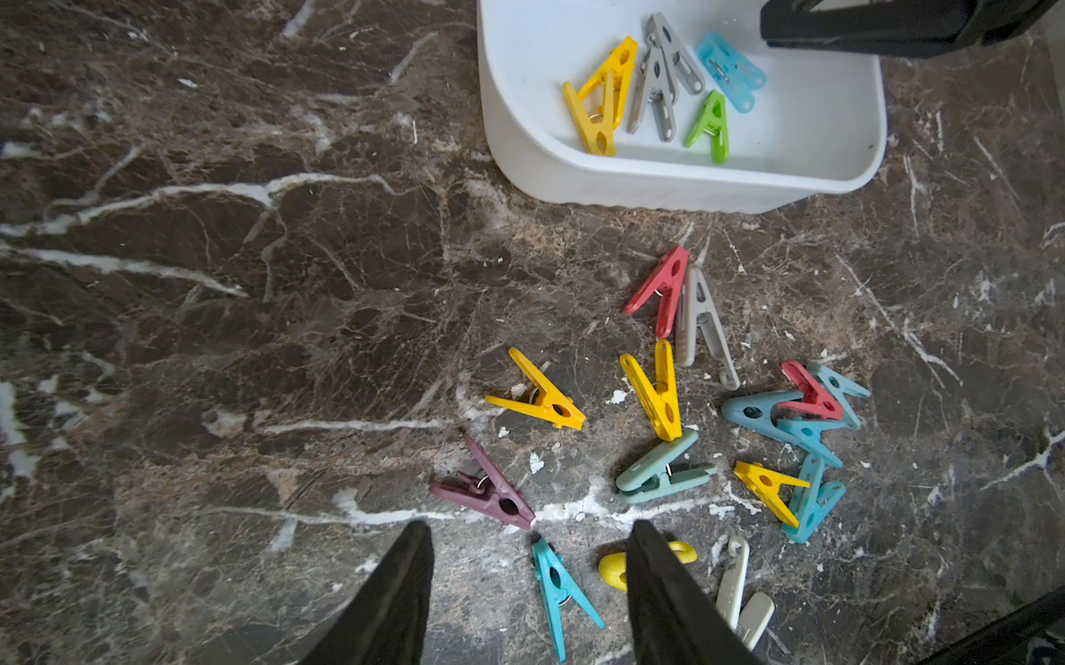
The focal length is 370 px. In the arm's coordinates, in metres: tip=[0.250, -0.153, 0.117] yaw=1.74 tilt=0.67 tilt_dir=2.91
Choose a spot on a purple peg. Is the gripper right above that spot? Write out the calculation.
Purple peg: pixel (488, 490)
Where the gripper would land: (466, 463)
Gap right in the picture ≈ 0.010 m
Gap up in the picture ≈ -0.013 m
Picture right, in the arm's axes = (cos(yaw), sin(yaw)) = (cos(1.74), sin(1.74)) = (-0.168, 0.986)
Picture up, in the arm's axes = (-sin(yaw), cos(yaw)) = (-0.986, -0.168)
Move = gap right × picture right + gap up × picture up = 0.010 × (-0.168, 0.986) + (-0.013) × (-0.986, -0.168) = (0.011, 0.012) m
Target = tip + move = (0.250, -0.153) + (0.011, 0.012) = (0.261, -0.141) m
Length of the move = √(0.011² + 0.012²) = 0.016 m
Lined up (within 0.02 m)? 0.016 < 0.02, so yes
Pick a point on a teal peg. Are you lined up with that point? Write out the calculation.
Teal peg: pixel (562, 586)
Where the gripper would land: (466, 463)
Gap right in the picture ≈ 0.050 m
Gap up in the picture ≈ -0.060 m
Picture right, in the arm's axes = (cos(yaw), sin(yaw)) = (cos(1.74), sin(1.74)) = (-0.168, 0.986)
Picture up, in the arm's axes = (-sin(yaw), cos(yaw)) = (-0.986, -0.168)
Move = gap right × picture right + gap up × picture up = 0.050 × (-0.168, 0.986) + (-0.060) × (-0.986, -0.168) = (0.051, 0.059) m
Target = tip + move = (0.250, -0.153) + (0.051, 0.059) = (0.301, -0.094) m
Length of the move = √(0.051² + 0.059²) = 0.078 m
Lined up (within 0.02 m)? 0.078 ≥ 0.02, so no
